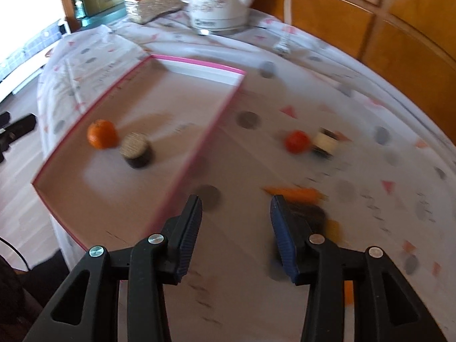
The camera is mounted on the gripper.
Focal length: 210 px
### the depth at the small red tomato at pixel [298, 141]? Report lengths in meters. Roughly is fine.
0.24 meters

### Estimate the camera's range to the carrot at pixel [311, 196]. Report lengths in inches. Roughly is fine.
8 inches

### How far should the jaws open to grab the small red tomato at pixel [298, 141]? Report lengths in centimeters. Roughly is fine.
3 centimeters

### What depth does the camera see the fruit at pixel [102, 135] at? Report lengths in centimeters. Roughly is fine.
22 centimeters

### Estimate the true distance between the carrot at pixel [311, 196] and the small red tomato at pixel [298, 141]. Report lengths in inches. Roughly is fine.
3 inches

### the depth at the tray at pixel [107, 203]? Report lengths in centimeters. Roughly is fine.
19 centimeters

